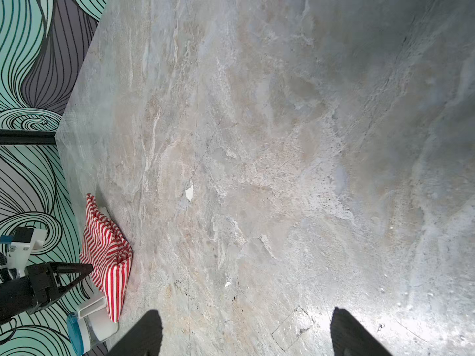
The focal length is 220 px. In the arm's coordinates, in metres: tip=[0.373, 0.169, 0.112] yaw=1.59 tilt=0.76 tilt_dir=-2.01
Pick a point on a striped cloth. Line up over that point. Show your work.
Striped cloth: at (107, 252)
Going straight down, the gripper lands at: (330, 246)
Error right in the picture ≈ -0.409 m
Error up in the picture ≈ -0.103 m
Picture right, in the arm's axes = (cos(yaw), sin(yaw)) = (cos(1.59), sin(1.59)) = (-0.019, 1.000)
Picture up, in the arm's axes = (-sin(yaw), cos(yaw)) = (-1.000, -0.019)
Move = error right × picture right + error up × picture up = -0.409 × (-0.019, 1.000) + (-0.103) × (-1.000, -0.019) = (0.111, -0.407) m
Target = tip + move = (0.373, 0.169) + (0.111, -0.407) = (0.484, -0.238) m
Distance to move = √(0.111² + (-0.407)²) = 0.422 m
Lined up before the move (within 0.02 m)? 0.422 ≥ 0.02, so no
